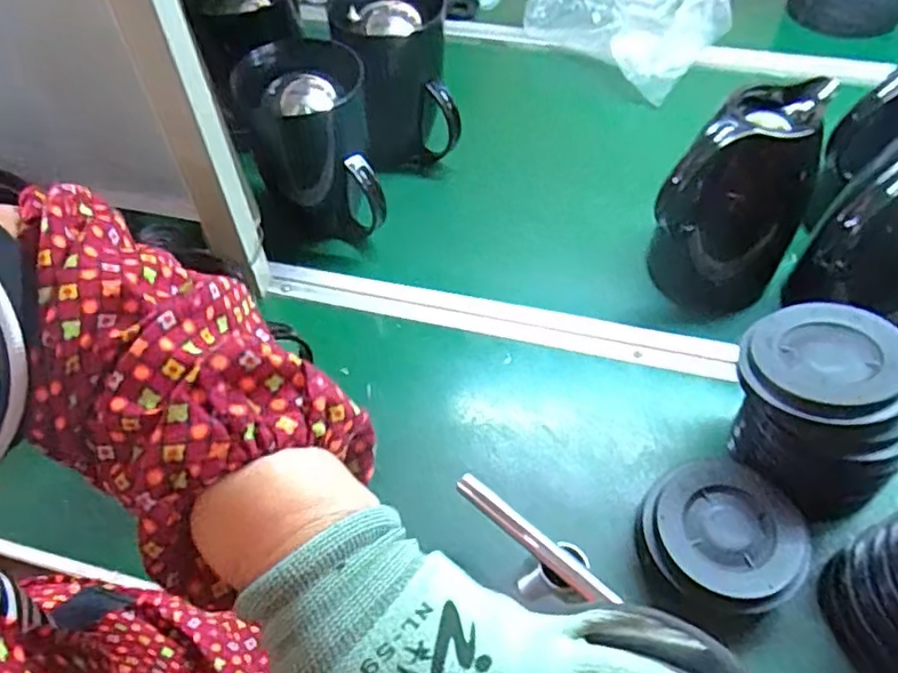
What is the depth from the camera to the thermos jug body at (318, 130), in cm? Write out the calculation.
Edges: (286, 39), (323, 241)
Actual size parallel to the image plane ≈ 22.2 cm
Size in the image = √((323 − 286)² + (241 − 39)²) = 205 px
Focal length ≈ 670 px
Depth = focal length × actual size ÷ size in the image = 670 × 22.2 ÷ 205 = 72.6 cm
